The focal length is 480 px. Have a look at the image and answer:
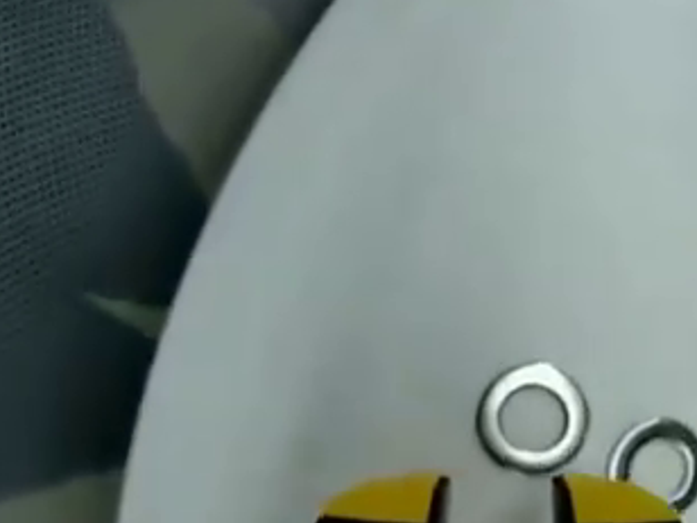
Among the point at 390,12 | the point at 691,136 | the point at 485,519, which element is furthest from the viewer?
the point at 390,12

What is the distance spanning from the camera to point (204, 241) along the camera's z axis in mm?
186

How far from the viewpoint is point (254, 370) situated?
0.536ft

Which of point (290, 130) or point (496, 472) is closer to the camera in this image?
point (496, 472)

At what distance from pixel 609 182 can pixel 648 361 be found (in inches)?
2.67

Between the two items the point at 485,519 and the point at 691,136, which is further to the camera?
the point at 691,136

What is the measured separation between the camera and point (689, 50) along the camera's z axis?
0.167m

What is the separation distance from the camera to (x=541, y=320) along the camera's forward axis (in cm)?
14.5

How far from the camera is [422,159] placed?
0.175 metres

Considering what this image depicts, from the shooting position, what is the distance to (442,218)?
16.5 centimetres

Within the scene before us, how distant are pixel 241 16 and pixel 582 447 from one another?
0.229 m

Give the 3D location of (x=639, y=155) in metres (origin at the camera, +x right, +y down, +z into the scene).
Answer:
(0.109, -0.042, 0.156)

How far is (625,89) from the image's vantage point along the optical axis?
0.167m

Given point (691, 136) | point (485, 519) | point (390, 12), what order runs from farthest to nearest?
point (390, 12) > point (691, 136) > point (485, 519)

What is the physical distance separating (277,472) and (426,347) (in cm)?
6.6

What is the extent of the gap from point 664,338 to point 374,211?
11.1 centimetres

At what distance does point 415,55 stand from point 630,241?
119 millimetres

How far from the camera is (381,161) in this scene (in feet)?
0.586

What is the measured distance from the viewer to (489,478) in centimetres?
13.3

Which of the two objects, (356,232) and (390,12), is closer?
(356,232)

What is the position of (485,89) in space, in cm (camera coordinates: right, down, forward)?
(5.3, -7.1, 18.0)

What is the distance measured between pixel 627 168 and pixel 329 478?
15.5 centimetres

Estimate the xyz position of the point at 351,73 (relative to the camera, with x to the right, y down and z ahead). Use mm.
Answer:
(-2, -81, 198)
